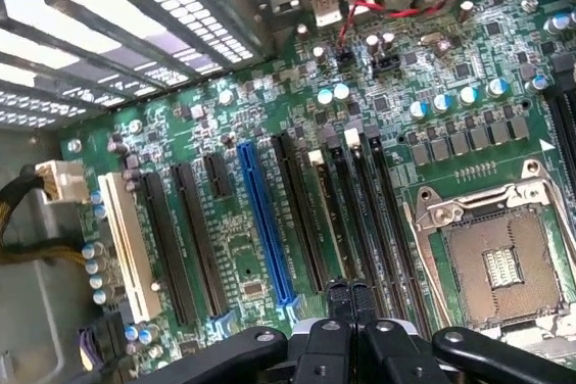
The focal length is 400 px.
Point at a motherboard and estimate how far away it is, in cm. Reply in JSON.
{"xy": [397, 161], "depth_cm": 21.8}
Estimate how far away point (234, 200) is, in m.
0.23
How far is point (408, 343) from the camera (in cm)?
10.3
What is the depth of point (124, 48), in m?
0.17
